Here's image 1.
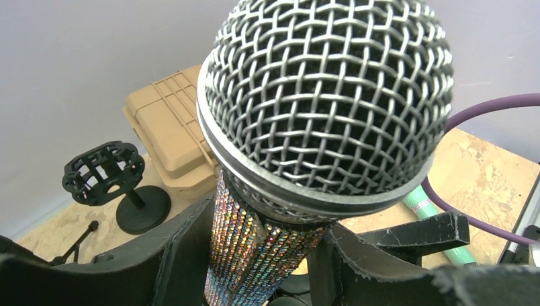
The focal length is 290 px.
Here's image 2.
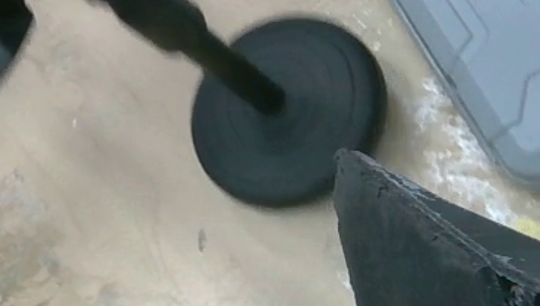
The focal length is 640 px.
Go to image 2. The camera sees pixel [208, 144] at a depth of 363 millimetres.
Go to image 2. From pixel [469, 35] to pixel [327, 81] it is 73 millimetres.
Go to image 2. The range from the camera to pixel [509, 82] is 289 millimetres.
